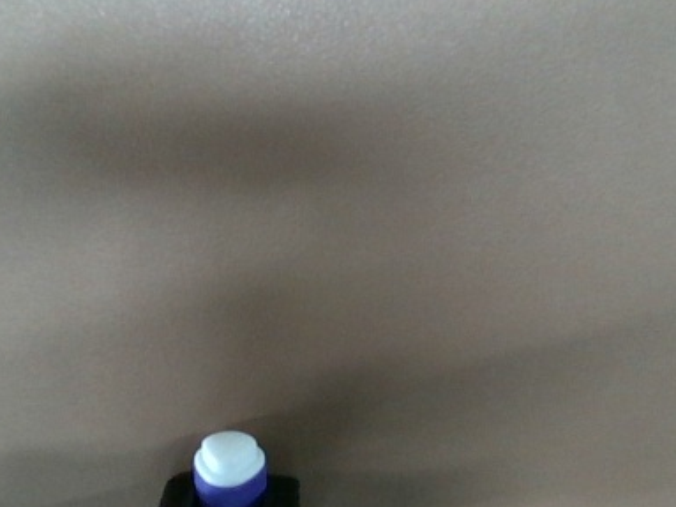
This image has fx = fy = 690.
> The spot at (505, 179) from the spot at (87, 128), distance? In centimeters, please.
About 8.1 centimetres
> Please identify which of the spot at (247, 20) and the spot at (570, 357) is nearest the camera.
The spot at (247, 20)
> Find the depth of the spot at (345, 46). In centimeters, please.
About 12.6 centimetres
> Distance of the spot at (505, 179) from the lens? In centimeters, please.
About 13.8 centimetres
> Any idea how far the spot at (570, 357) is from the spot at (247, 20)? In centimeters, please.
About 9.7 centimetres
